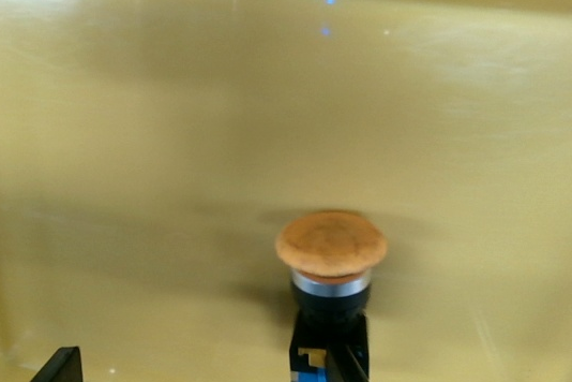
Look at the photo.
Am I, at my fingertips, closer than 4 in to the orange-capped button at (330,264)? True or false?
True.
